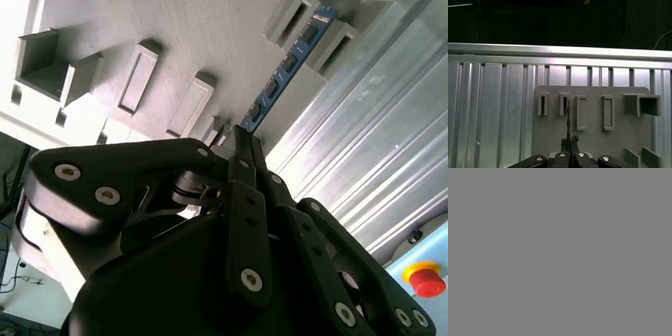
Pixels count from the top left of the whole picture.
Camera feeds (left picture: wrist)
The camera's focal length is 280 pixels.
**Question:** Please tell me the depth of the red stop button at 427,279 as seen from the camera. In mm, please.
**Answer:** 266

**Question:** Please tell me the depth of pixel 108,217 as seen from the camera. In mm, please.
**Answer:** 69

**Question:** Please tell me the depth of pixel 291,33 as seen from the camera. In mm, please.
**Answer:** 177

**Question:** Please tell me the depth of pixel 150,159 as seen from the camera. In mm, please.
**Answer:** 96

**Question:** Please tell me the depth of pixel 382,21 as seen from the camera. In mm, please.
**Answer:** 196

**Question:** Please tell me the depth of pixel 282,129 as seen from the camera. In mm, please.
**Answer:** 240

